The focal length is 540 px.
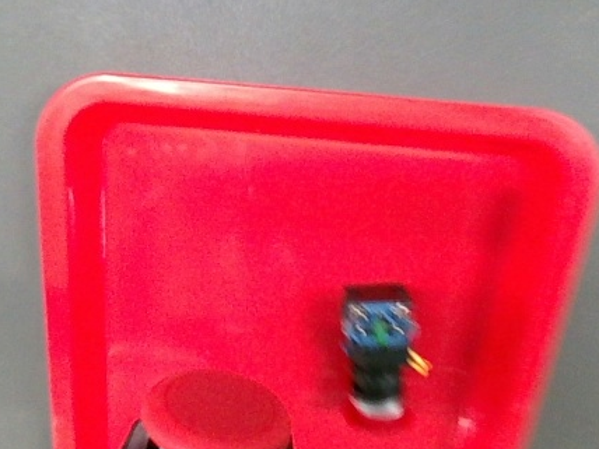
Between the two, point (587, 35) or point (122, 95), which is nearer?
point (122, 95)

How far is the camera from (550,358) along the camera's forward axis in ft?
1.04

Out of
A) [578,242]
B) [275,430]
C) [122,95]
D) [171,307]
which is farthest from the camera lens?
[171,307]

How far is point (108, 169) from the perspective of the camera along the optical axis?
282 mm

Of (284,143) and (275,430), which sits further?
(284,143)

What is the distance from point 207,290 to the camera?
30.1cm

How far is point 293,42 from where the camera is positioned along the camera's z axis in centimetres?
27.1

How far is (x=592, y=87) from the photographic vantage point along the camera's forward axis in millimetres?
279

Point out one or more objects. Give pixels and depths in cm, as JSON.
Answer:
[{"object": "red tray", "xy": [214, 207], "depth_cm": 28.9}, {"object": "red button", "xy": [214, 430], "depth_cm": 12.9}]

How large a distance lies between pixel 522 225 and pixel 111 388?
0.819 feet

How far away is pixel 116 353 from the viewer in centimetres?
30.9

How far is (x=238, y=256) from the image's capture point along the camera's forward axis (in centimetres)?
29.6

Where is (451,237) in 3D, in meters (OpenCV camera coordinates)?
(0.079, 0.007, 0.296)

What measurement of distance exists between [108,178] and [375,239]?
0.479 feet

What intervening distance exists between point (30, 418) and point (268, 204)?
0.685 feet

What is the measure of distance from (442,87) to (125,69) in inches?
6.19

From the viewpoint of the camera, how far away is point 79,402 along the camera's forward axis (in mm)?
297

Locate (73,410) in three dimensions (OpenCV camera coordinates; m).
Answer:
(-0.130, 0.107, 0.293)
